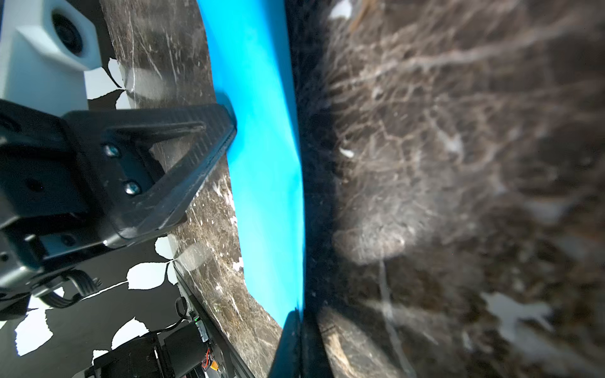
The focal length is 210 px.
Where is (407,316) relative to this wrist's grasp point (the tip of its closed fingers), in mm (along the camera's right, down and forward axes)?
(37, -11, -22)

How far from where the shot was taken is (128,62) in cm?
37.3

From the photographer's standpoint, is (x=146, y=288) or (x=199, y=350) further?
(x=146, y=288)

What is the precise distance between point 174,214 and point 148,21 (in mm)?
232

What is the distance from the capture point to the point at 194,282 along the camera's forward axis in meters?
0.401

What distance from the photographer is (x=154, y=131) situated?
0.342 ft

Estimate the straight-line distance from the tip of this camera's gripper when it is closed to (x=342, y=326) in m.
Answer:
0.023

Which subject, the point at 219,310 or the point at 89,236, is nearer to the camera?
the point at 89,236

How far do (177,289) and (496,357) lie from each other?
72.8 centimetres

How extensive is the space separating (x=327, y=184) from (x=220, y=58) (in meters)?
0.084

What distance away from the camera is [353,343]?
98 millimetres

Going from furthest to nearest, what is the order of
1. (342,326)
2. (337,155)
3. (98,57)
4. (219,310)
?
(219,310), (98,57), (342,326), (337,155)

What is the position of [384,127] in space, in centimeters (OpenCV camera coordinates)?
(2.6, -1.8, 6.3)

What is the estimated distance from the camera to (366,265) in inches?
3.20

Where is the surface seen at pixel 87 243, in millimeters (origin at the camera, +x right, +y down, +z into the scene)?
(-93, 21, 93)

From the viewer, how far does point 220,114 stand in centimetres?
10.9

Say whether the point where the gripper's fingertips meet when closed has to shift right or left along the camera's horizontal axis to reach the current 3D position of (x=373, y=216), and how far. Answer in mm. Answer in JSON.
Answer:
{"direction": "right", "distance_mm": 25}

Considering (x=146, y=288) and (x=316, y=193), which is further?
(x=146, y=288)

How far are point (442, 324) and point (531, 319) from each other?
0.070 feet

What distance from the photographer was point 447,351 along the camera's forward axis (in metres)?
0.065

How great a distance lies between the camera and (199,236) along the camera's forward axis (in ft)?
0.909

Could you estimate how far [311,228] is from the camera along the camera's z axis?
3.96 inches

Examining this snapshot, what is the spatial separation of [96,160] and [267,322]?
0.150 meters

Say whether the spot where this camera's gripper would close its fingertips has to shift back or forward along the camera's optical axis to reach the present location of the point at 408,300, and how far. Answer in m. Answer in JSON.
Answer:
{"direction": "back", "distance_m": 0.024}

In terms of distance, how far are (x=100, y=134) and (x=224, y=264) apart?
6.34 inches

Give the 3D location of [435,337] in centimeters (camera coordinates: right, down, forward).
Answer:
(4.3, 4.3, 6.7)

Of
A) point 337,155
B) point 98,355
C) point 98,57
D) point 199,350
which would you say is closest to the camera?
point 337,155
